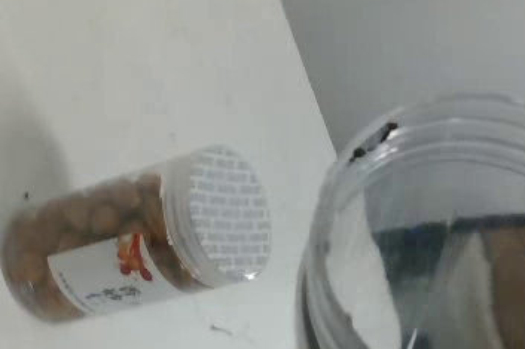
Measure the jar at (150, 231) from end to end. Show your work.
Real size ≈ 13.1 cm
Edges: (4, 266), (266, 205)
Apparent size = √((266 - 4)² + (266 - 205)²) = 269 px
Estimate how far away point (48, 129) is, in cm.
48.8
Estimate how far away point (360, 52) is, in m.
1.039
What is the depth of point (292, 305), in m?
0.668
